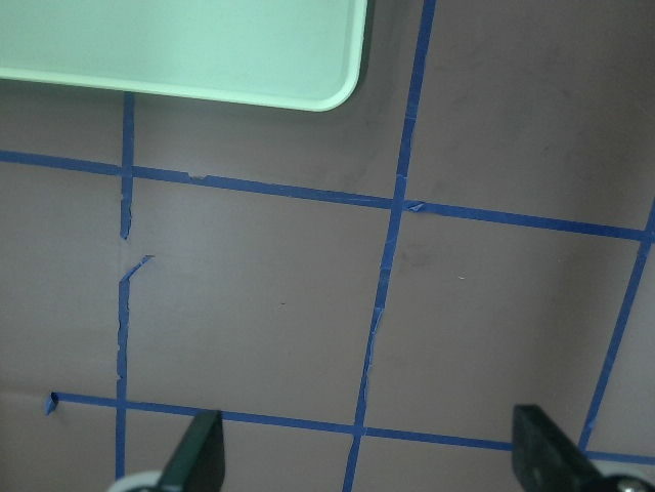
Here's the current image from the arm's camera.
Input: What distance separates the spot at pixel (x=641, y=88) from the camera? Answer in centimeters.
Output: 40.2
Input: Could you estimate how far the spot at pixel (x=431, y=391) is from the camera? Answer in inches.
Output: 18.8
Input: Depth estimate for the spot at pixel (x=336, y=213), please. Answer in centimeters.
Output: 43.0
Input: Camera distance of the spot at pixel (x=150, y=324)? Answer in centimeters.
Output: 45.8
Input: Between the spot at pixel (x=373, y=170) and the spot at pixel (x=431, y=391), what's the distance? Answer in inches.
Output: 9.0
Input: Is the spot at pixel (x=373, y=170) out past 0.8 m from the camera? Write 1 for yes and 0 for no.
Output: 0
